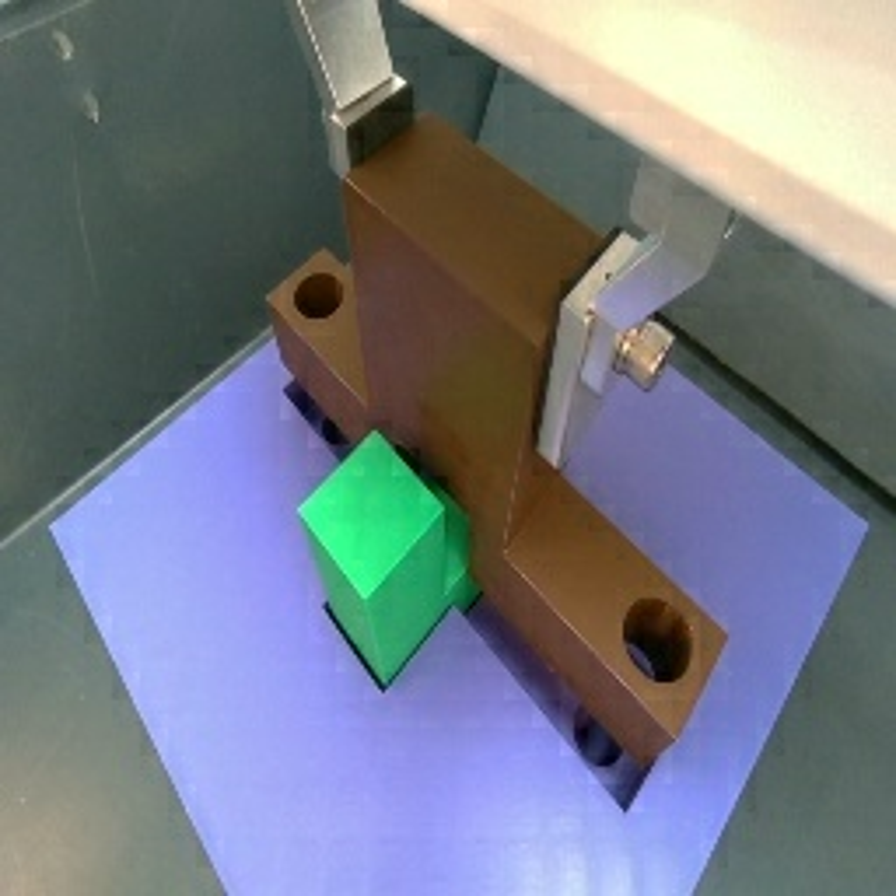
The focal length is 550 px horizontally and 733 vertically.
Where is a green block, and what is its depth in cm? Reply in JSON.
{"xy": [379, 533], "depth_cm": 15.2}
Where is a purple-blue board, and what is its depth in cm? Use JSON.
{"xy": [190, 561], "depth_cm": 20.8}
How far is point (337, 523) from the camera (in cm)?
15.4
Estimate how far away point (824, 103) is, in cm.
5.9
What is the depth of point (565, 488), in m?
0.180
